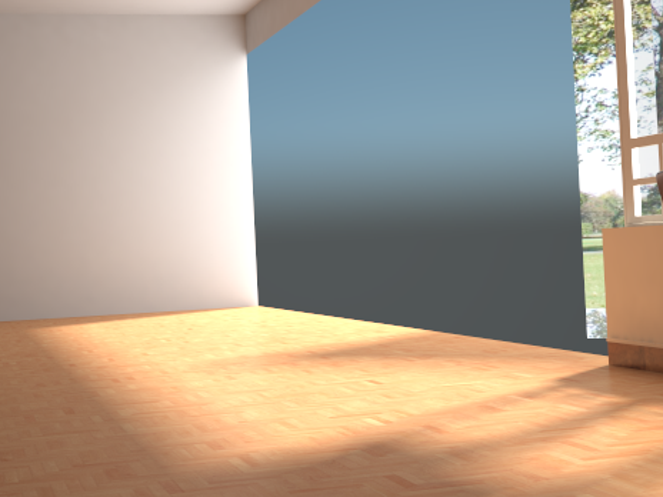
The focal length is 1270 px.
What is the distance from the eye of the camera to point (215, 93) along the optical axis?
1720 cm

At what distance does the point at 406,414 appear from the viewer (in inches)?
224

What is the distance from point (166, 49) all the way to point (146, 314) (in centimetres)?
362

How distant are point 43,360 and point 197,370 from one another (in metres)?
1.95

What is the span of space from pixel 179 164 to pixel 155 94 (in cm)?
99

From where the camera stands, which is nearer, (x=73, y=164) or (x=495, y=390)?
(x=495, y=390)

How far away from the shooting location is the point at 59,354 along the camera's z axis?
10224mm

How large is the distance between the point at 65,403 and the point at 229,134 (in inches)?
423

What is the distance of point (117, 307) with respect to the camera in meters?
16.8

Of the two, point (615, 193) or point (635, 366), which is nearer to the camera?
point (635, 366)

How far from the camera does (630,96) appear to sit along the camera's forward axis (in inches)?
290

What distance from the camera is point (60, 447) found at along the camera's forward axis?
5204 millimetres

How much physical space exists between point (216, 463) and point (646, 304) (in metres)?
3.23

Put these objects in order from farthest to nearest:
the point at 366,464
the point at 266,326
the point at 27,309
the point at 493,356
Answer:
the point at 27,309 > the point at 266,326 > the point at 493,356 > the point at 366,464

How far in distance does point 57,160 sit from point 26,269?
148 cm

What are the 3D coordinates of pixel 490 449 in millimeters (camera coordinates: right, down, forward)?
(584, 736, 4668)

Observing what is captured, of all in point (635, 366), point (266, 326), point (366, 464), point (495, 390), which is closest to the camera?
point (366, 464)

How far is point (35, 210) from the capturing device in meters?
16.5

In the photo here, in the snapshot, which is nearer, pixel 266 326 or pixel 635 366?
pixel 635 366

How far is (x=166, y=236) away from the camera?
670 inches

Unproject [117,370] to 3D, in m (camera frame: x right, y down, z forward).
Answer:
(-1.44, 0.82, 8.57)

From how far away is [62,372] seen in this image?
28.4ft

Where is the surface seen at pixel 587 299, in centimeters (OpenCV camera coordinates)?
(275, 54, 1363)
